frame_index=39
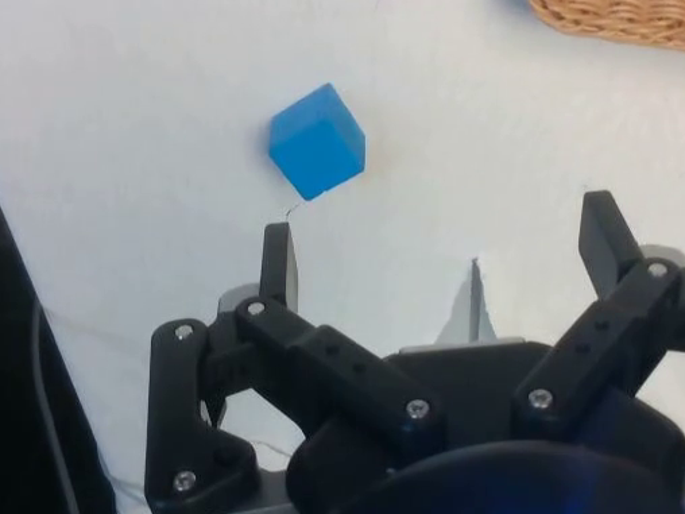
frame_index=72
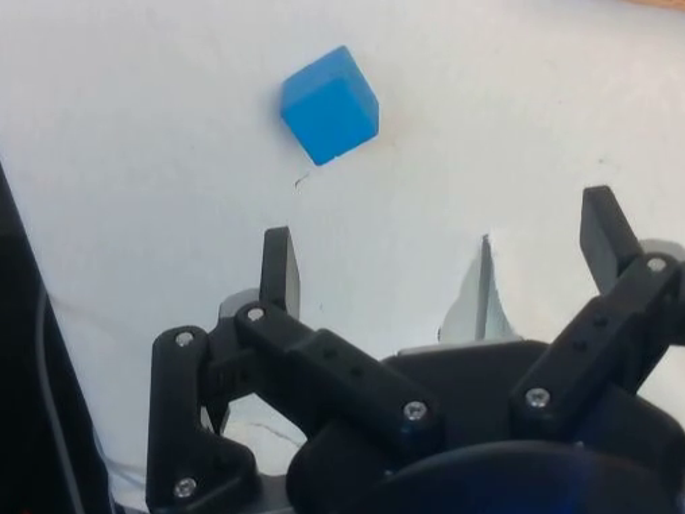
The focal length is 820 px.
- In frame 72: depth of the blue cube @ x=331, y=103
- 53.9 cm.
